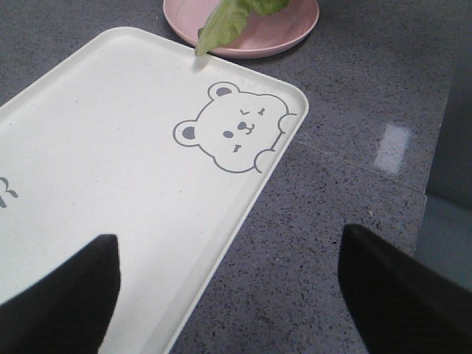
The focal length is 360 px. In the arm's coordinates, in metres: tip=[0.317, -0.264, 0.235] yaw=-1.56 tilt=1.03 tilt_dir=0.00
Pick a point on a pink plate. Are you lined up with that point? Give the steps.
Pink plate: pixel (268, 36)
Spot straight below the gripper: (216, 350)
Offset right in the picture ~ 0.062 m
Offset up in the picture ~ 0.356 m
Picture right, in the arm's axes = (cos(yaw), sin(yaw)) = (cos(-1.56), sin(-1.56)) = (0.011, -1.000)
Picture up, in the arm's axes = (-sin(yaw), cos(yaw)) = (1.000, 0.011)
Move = offset right * picture right + offset up * picture up = 0.062 * (0.011, -1.000) + 0.356 * (1.000, 0.011) = (0.357, -0.058) m
Target = tip + move = (0.317, -0.264) + (0.357, -0.058) = (0.674, -0.322) m
Length of the move = sqrt(0.357**2 + (-0.058)**2) = 0.362 m
Lined up (within 0.02 m)? 0.362 >= 0.02, so no
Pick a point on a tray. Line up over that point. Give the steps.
Tray: pixel (150, 144)
Spot straight below the gripper: (216, 350)
Offset right in the picture ~ -0.067 m
Offset up in the picture ~ 0.180 m
Picture right, in the arm's axes = (cos(yaw), sin(yaw)) = (cos(-1.56), sin(-1.56)) = (0.011, -1.000)
Picture up, in the arm's axes = (-sin(yaw), cos(yaw)) = (1.000, 0.011)
Move = offset right * picture right + offset up * picture up = -0.067 * (0.011, -1.000) + 0.180 * (1.000, 0.011) = (0.179, 0.069) m
Target = tip + move = (0.317, -0.264) + (0.179, 0.069) = (0.496, -0.195) m
Length of the move = sqrt(0.179**2 + 0.069**2) = 0.192 m
Lined up before the move (within 0.02 m)? 0.192 >= 0.02, so no
